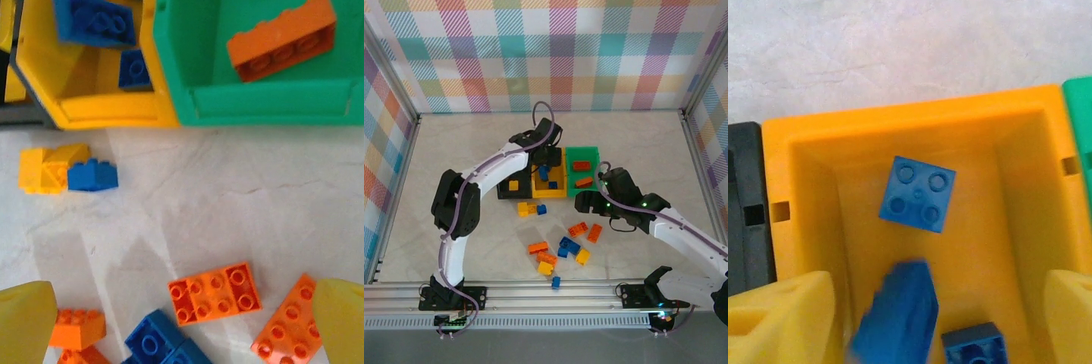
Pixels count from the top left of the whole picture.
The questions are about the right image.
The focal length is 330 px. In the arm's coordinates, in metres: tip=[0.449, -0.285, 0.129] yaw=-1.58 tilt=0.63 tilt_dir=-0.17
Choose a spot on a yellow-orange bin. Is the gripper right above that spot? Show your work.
Yellow-orange bin: at (1033, 107)
Spot straight below the gripper: (916, 251)
Offset right in the image ~ 0.042 m
Offset up in the image ~ 0.063 m
Image right, in the arm's axes = (cos(yaw), sin(yaw)) = (cos(-1.58), sin(-1.58)) = (-0.009, -1.000)
Image up, in the arm's axes = (-sin(yaw), cos(yaw)) = (1.000, -0.009)
Move = offset right * image right + offset up * image up = 0.042 * (-0.009, -1.000) + 0.063 * (1.000, -0.009) = (0.063, -0.043) m
New position = tip + move = (0.449, -0.285) + (0.063, -0.043) = (0.512, -0.328) m
Distance to move = sqrt(0.063**2 + (-0.043)**2) = 0.076 m
Lined up (within 0.02 m)? 0.076 >= 0.02, so no
